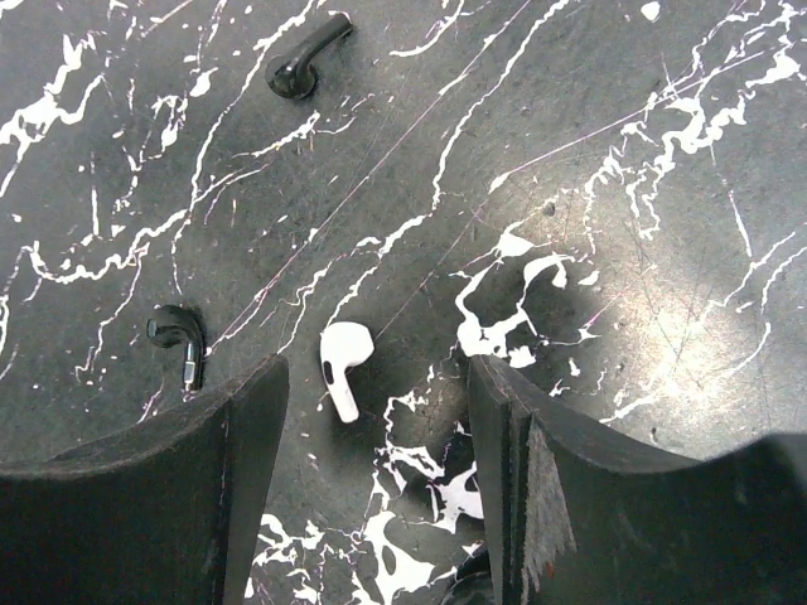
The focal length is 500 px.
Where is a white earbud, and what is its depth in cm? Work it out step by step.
Pixel: (343, 366)
Edge pixels: (346, 322), (346, 422)
Size in the image = 422 - 322 = 100 px
Actual size: about 3.3 cm
Depth = focal length * actual size / size in the image = 500 * 3.3 / 100 = 16.5 cm
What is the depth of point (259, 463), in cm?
11.5
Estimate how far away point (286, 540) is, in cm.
17.6
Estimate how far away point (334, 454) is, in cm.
16.9
